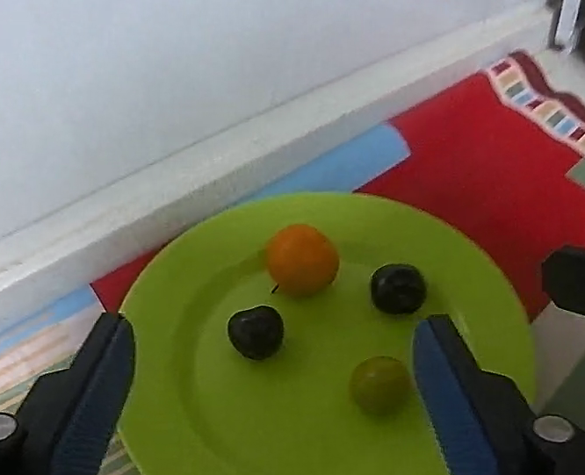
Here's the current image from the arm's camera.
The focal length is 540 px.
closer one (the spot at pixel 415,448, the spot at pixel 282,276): spot at pixel 415,448
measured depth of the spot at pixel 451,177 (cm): 37.8
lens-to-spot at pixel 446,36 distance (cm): 42.2
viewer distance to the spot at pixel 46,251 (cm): 28.0
